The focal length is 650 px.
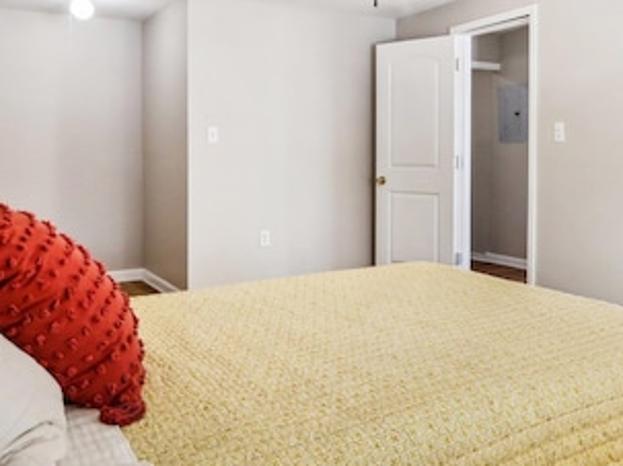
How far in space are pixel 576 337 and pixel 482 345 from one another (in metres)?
0.27

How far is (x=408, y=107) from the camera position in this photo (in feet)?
15.6

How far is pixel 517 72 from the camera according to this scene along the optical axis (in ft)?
18.9

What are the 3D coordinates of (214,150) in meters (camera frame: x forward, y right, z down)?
(4.60, -0.65, -0.59)

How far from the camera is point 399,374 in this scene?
147cm

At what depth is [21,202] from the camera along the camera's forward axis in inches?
208

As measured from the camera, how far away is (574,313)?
6.28ft

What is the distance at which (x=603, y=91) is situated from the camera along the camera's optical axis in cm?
341

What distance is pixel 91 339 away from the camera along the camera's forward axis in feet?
4.28

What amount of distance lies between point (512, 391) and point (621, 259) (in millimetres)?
2421

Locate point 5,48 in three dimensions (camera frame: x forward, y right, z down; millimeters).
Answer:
(5112, -2294, -1425)

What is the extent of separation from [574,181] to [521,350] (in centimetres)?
238

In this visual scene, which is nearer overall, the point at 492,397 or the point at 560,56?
the point at 492,397

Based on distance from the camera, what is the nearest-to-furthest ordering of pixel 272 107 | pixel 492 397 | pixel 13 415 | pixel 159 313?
pixel 13 415 < pixel 492 397 < pixel 159 313 < pixel 272 107

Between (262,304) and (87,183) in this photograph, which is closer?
(262,304)

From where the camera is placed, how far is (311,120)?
4.96 metres

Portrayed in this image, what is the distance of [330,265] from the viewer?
5188mm

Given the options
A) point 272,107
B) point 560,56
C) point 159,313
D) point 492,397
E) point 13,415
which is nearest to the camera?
point 13,415

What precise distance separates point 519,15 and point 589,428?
3191 mm

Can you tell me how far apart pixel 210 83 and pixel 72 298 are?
11.3 feet

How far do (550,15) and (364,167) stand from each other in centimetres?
201

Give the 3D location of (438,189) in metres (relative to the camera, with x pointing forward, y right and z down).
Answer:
(4.58, 0.93, -0.32)

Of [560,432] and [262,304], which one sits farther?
[262,304]
